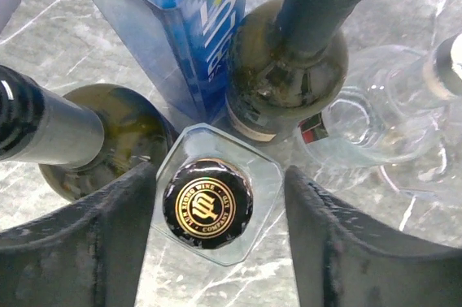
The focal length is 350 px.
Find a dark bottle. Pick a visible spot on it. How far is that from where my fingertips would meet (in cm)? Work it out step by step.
Where the fingertips would meet: pixel (219, 171), depth ≈ 14.9 cm
Dark bottle: pixel (289, 49), depth ≈ 16.9 cm
Ahead = object depth - fingertip depth = 16.9 - 14.9 = 2.0 cm
Right of the fingertips ≈ 3.3 cm
Down from the fingertips ≈ -5.6 cm
Straight-line distance = √(ahead² + right² + down²) = √(2.0² + 3.3² + (-5.6)²) = 6.8 cm
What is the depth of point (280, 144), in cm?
39.1
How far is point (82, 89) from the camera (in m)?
0.197
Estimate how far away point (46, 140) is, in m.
0.117
